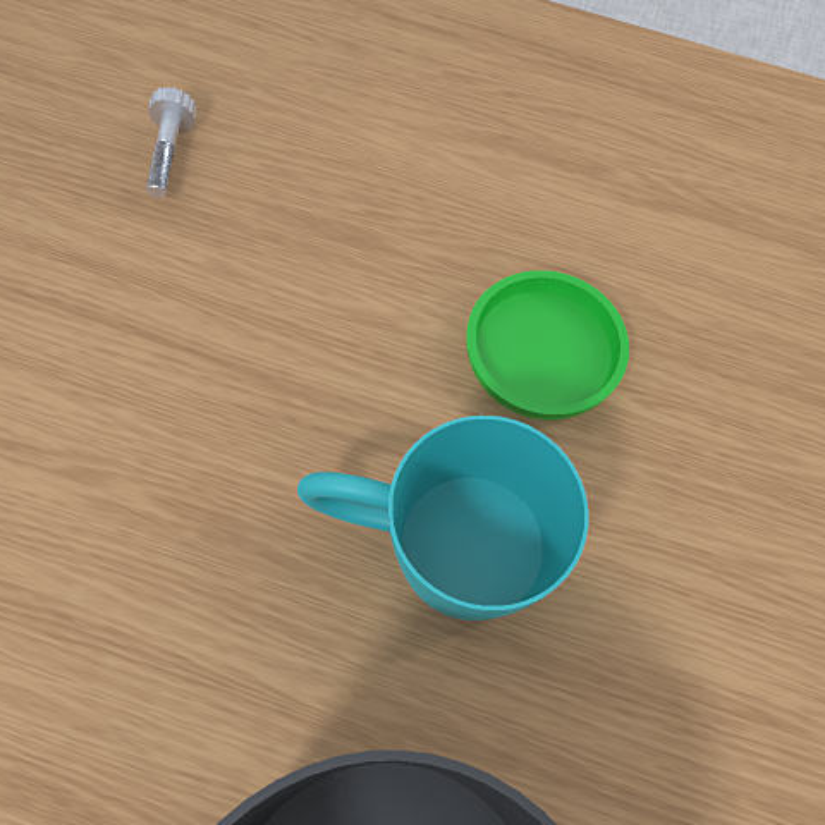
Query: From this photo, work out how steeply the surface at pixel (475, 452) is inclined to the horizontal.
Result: 84°.
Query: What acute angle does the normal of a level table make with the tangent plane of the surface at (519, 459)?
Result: 5°.
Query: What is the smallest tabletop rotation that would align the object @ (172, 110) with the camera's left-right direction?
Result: 88°.
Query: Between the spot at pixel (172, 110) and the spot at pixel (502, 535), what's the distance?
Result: 28.2 cm.
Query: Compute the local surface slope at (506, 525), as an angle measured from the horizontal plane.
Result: 0°.
